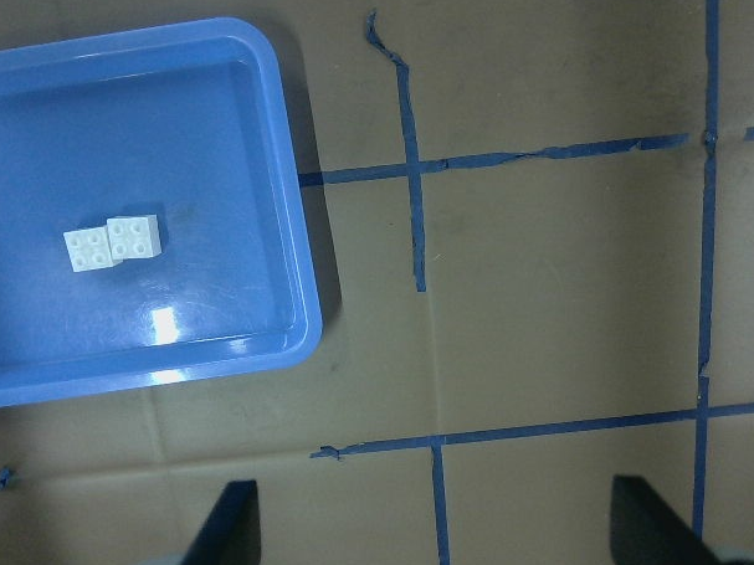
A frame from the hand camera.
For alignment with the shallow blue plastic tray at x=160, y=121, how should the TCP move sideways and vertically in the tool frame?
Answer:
Needs 190mm left and 156mm up to point at the shallow blue plastic tray at x=160, y=121.
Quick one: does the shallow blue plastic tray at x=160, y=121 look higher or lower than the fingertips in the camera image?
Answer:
The shallow blue plastic tray at x=160, y=121 is higher in the camera image.
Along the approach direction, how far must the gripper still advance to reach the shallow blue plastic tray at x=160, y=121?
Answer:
302mm more.
